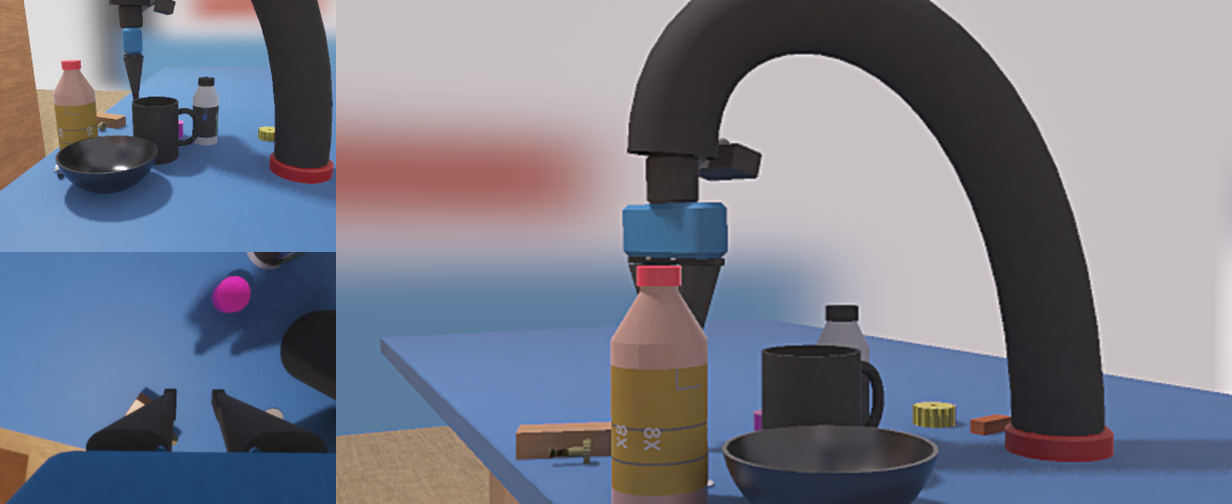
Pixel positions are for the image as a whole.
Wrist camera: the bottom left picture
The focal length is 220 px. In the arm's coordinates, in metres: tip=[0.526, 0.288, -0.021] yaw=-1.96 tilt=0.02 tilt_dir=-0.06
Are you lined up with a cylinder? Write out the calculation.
Cylinder: at (231, 294)
Going straight down, the gripper lands at: (190, 372)
Offset right in the picture: about 0.033 m
Offset up in the picture: about 0.078 m
Picture right, in the arm's axes = (cos(yaw), sin(yaw)) = (cos(-1.96), sin(-1.96)) = (-0.379, -0.925)
Picture up, in the arm's axes = (-sin(yaw), cos(yaw)) = (0.925, -0.379)
Move = offset right * picture right + offset up * picture up = 0.033 * (-0.379, -0.925) + 0.078 * (0.925, -0.379) = (0.060, -0.060) m
Target = tip + move = (0.526, 0.288) + (0.060, -0.060) = (0.586, 0.228) m
Distance to move = sqrt(0.060^2 + (-0.060)^2) = 0.085 m
Lined up (within 0.02 m)? 0.085 >= 0.02, so no
